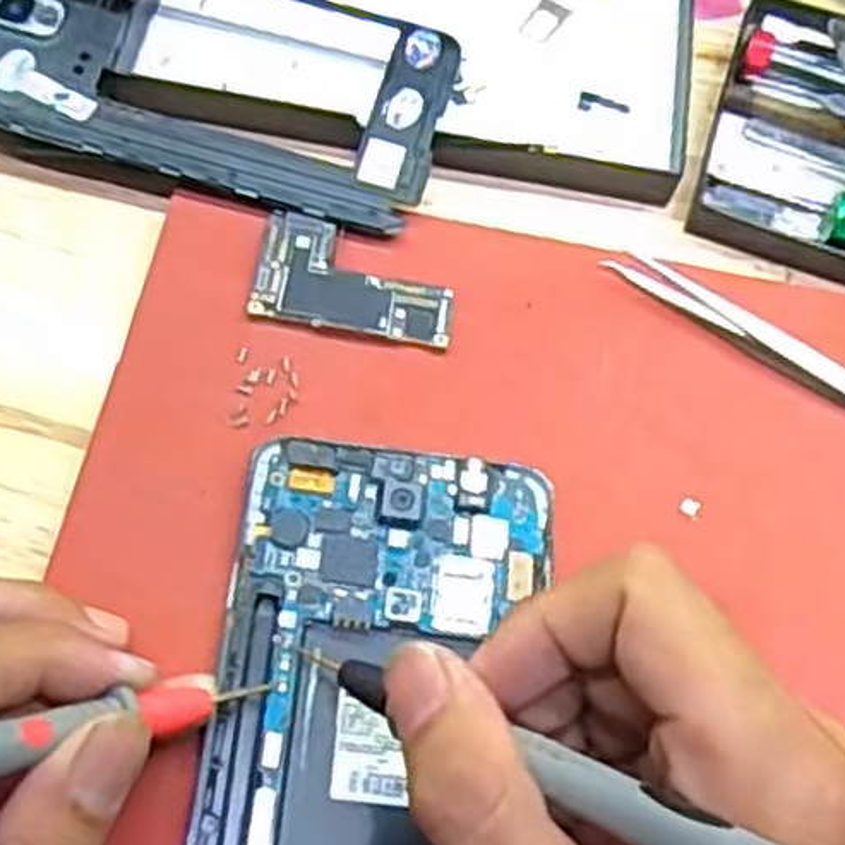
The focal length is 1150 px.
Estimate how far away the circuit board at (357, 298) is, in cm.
32.6
